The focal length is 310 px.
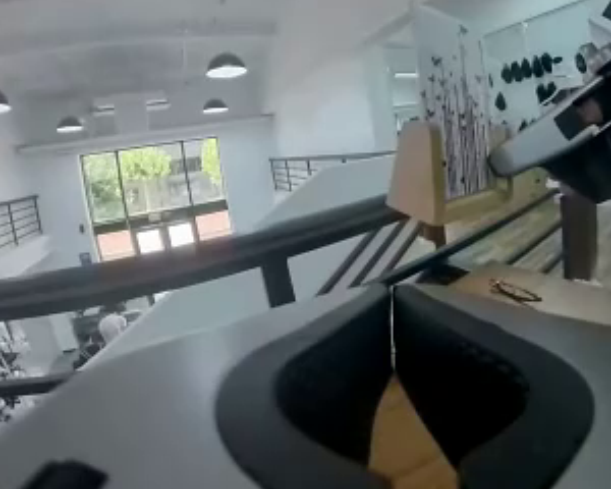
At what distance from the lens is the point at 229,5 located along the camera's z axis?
12.417 ft

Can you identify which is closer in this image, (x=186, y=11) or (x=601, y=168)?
(x=601, y=168)

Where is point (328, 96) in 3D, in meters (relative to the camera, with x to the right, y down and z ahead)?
(0.254, -1.950, 3.820)

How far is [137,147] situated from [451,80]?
6.550m

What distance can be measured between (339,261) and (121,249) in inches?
218.43

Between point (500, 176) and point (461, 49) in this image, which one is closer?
point (461, 49)

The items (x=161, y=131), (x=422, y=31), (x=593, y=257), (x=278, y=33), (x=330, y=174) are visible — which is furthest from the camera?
(x=161, y=131)

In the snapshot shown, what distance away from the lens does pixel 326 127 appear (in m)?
4.187

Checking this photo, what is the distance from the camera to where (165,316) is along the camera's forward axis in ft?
7.144

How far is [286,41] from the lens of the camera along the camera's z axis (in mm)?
4382

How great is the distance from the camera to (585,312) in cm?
52.2

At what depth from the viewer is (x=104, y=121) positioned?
515.1cm

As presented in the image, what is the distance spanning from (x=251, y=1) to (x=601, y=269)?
534.3 centimetres

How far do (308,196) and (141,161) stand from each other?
4.815 m

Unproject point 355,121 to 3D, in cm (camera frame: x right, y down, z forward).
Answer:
(56.6, -145.9, 347.3)

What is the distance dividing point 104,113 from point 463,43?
657.7 cm

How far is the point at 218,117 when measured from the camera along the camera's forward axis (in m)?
5.794

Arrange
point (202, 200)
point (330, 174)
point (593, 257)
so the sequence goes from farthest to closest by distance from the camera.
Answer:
point (202, 200) → point (330, 174) → point (593, 257)

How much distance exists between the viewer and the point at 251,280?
7.504 ft

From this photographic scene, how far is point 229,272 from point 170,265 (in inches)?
4.74

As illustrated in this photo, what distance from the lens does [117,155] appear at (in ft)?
18.414

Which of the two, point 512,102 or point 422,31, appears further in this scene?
point 512,102

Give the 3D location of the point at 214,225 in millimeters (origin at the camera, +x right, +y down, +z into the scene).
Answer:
(-1865, -347, 6605)
